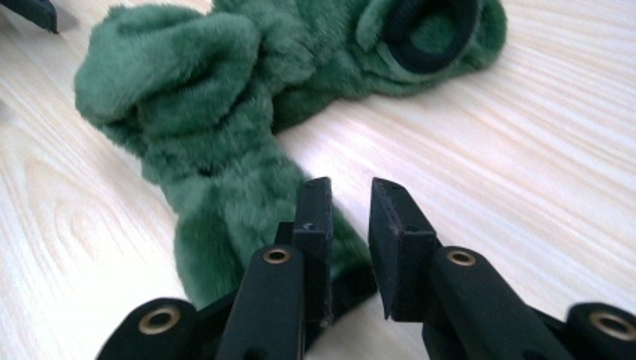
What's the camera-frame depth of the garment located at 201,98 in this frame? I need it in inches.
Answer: Looks like 5.4 inches.
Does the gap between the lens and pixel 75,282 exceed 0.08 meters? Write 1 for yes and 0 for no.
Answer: 1
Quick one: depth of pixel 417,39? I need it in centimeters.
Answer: The depth is 15.8 centimeters.
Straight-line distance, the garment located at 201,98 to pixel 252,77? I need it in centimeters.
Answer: approx 2.6 centimeters
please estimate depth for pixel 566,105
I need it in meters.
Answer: Pixel 566,105 sits about 0.174 meters away.
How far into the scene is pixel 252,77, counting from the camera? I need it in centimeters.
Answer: It's about 14.8 centimeters away.
